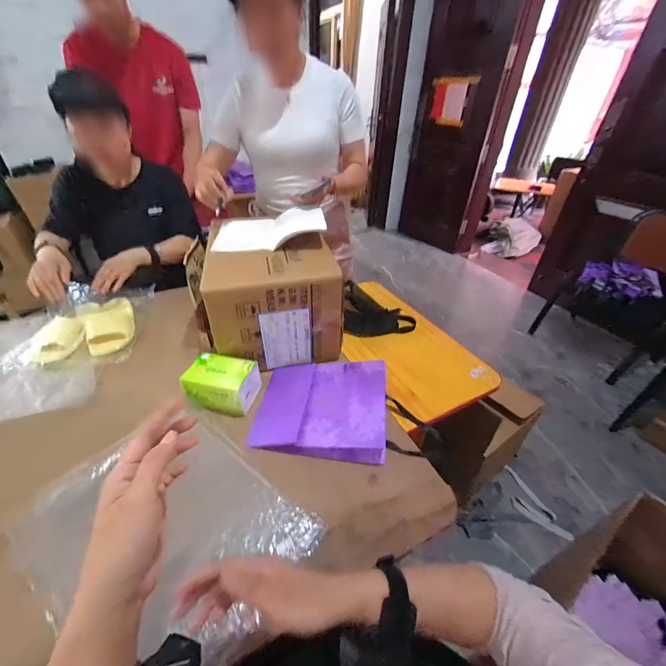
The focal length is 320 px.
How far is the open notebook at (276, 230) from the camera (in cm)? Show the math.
Opposite edges: (211, 245), (325, 221)
Physical size ≈ 29.4 cm
Size in pixels = √((325 - 211)² + (245 - 221)²) = 116 px
Distance from the camera = focal length × physical size / size in pixels = 320 × 29.4 / 116 = 81.1 cm
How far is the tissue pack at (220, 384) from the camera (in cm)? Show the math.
Opposite edges: (179, 383), (262, 383)
Physical size ≈ 17.5 cm
Size in pixels = 262 - 179 = 83 px
Distance from the camera = focal length × physical size / size in pixels = 320 × 17.5 / 83 = 67.5 cm
